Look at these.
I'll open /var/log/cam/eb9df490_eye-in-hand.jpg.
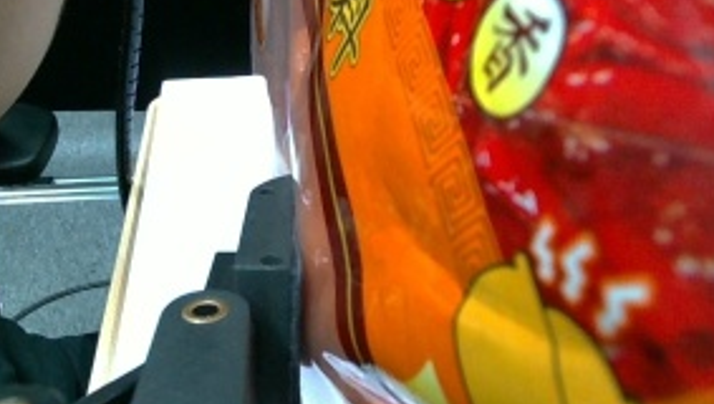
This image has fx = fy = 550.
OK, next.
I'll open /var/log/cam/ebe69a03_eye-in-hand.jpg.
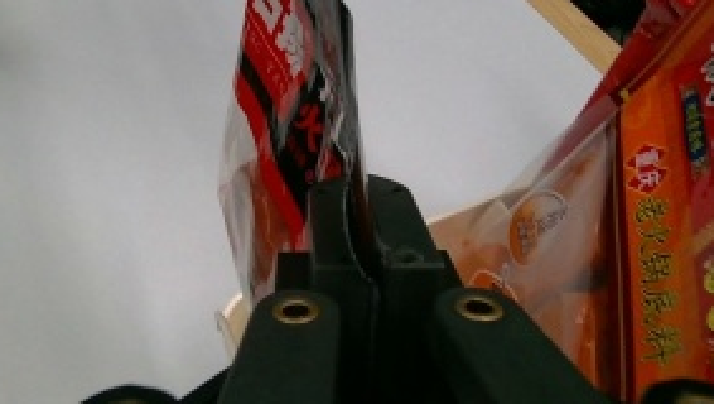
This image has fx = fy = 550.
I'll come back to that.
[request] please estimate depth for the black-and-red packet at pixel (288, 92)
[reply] 12.5 cm
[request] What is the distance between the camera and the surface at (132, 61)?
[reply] 40.6 cm
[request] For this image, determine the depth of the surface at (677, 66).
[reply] 21.6 cm
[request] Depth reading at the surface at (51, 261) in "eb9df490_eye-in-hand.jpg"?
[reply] 118.0 cm
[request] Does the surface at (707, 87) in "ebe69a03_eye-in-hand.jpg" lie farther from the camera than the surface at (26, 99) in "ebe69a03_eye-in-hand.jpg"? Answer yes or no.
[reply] No
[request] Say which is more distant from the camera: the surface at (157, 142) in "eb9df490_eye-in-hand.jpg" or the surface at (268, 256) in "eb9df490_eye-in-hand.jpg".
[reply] The surface at (157, 142) in "eb9df490_eye-in-hand.jpg"
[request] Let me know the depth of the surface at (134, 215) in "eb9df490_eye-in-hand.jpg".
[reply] 36.1 cm
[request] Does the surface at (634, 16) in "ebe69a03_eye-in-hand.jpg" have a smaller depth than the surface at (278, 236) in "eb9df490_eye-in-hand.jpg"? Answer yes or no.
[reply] No
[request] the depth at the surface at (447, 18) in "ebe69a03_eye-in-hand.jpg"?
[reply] 50.5 cm
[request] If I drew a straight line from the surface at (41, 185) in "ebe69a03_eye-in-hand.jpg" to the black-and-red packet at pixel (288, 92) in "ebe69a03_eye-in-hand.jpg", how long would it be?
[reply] 28.0 cm
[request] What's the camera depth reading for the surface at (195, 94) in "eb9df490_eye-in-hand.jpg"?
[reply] 47.2 cm
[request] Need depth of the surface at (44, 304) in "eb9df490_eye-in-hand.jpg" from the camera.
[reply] 110.4 cm
